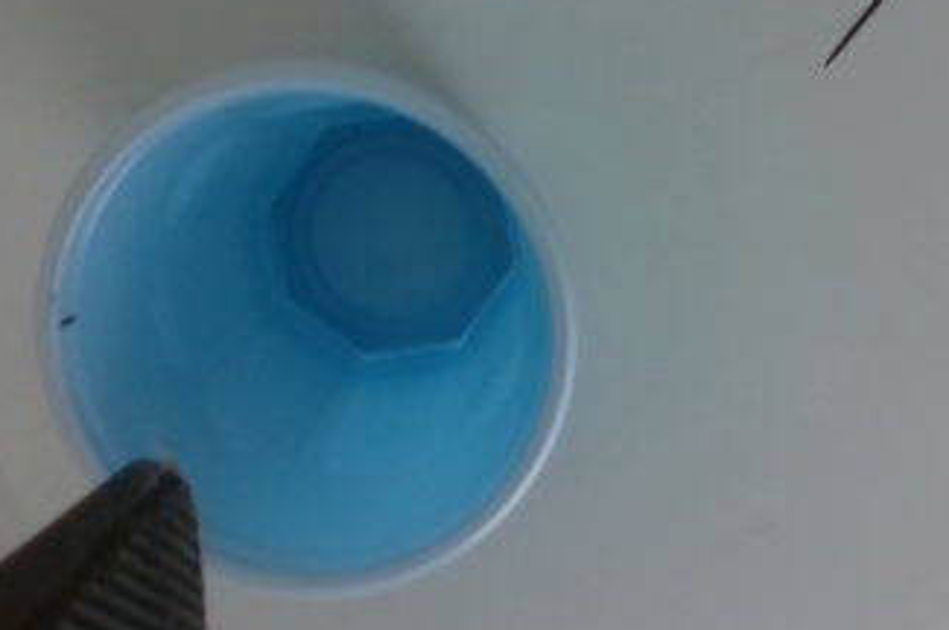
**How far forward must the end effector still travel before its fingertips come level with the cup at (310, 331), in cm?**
The cup at (310, 331) is 11.8 centimetres ahead.

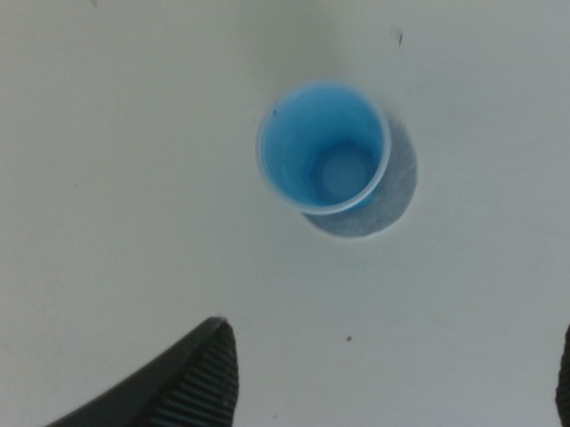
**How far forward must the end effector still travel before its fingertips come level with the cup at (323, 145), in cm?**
The cup at (323, 145) is 25.5 centimetres ahead.

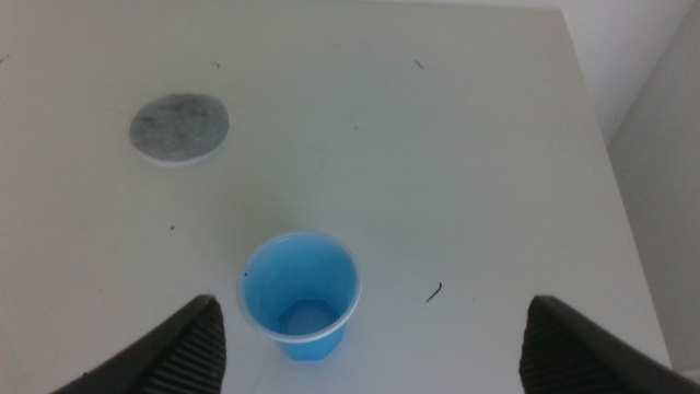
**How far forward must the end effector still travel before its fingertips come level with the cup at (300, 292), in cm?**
The cup at (300, 292) is 20.0 centimetres ahead.

